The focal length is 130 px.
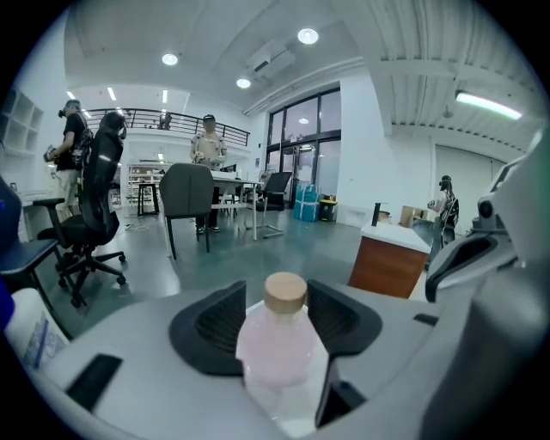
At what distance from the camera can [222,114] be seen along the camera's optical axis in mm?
4603

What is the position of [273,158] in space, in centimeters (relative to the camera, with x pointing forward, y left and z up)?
(524.1, 4.4, 255.2)

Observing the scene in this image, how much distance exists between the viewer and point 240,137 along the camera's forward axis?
212.79 inches

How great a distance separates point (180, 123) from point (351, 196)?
6339 millimetres

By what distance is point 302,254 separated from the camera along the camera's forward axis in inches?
52.89

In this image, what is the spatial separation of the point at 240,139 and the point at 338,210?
5.30m

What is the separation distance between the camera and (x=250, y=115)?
546.5cm

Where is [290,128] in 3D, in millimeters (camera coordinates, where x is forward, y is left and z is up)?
(4496, -603, 3544)

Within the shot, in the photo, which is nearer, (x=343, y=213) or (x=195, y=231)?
(x=195, y=231)

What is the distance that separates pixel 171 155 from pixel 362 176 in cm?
670.4

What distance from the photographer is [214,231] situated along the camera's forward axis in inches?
69.91

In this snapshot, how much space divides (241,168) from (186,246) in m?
5.82

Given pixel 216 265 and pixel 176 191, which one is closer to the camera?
pixel 176 191

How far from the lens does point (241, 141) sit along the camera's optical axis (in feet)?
18.01

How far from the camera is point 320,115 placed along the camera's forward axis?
11.592 feet

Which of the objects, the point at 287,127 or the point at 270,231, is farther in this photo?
the point at 287,127

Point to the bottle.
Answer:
[279, 344]

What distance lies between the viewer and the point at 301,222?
2.85 meters
